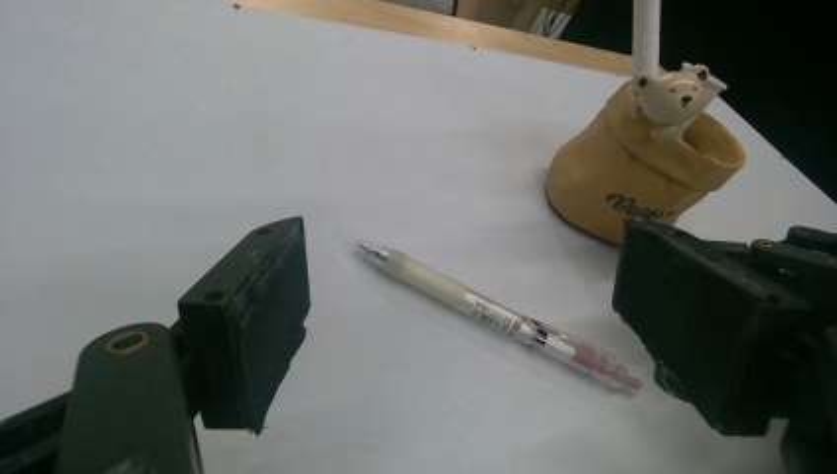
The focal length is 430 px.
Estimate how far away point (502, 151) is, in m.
0.300
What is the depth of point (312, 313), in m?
0.173
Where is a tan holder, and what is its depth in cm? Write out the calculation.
Location: (622, 176)
Opposite edges: (592, 121), (681, 211)
Apparent size = sqrt((681 - 592)^2 + (211 - 121)^2) = 127 px
Real size: about 7.2 cm
Depth = focal length * real size / apparent size = 430 * 7.2 / 127 = 24.4 cm
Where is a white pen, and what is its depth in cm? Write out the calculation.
Location: (559, 344)
Opposite edges: (358, 244), (640, 385)
Apparent size = sqrt((640 - 358)^2 + (385 - 244)^2) = 315 px
Real size: about 14.9 cm
Depth = focal length * real size / apparent size = 430 * 14.9 / 315 = 20.3 cm
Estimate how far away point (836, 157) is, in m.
0.756
